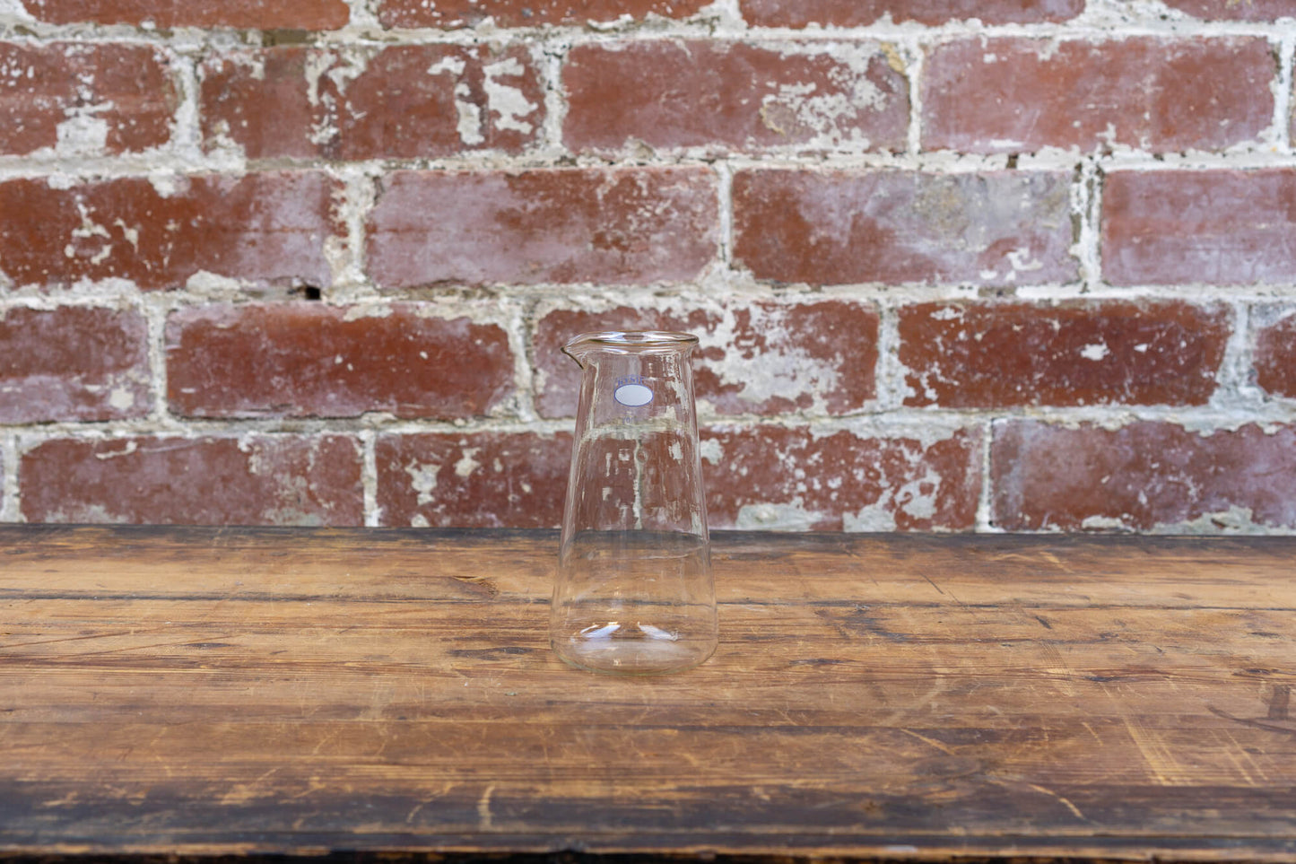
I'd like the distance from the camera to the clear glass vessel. The clear glass vessel sits about 62.3 cm away.
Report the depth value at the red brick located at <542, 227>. Around 90.2 cm.
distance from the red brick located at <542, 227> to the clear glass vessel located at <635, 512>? I'd say 33.4 cm.
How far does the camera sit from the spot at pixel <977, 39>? About 88.4 cm.
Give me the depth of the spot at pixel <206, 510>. Maybe 93.9 cm.
